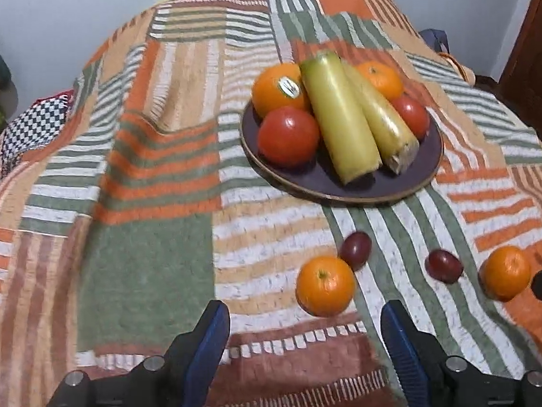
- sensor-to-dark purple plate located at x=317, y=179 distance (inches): 9.0
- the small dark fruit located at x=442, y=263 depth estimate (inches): 7.1
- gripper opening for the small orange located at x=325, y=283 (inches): 1.3
